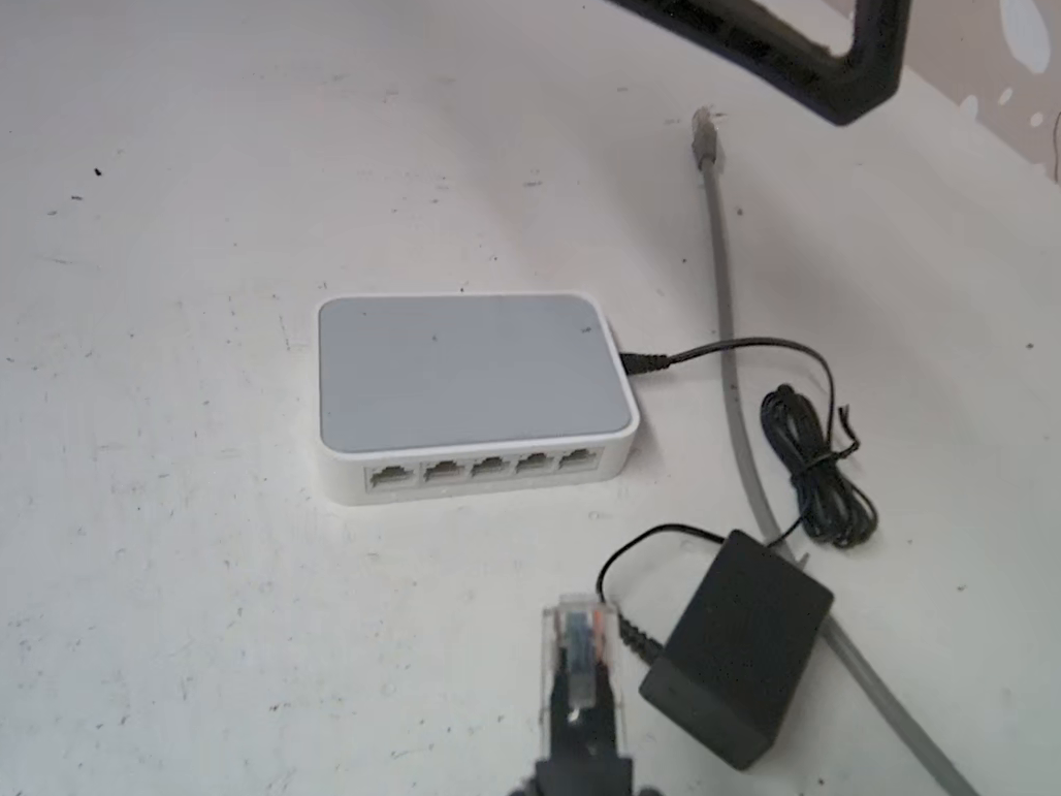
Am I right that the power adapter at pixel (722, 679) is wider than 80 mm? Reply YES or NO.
NO

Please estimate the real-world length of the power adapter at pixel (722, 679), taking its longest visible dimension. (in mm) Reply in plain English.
The length of the power adapter at pixel (722, 679) is about 53 mm.

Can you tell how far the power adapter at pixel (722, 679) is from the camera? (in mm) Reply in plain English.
Seen from the camera, the power adapter at pixel (722, 679) lies at a depth of 180 mm.

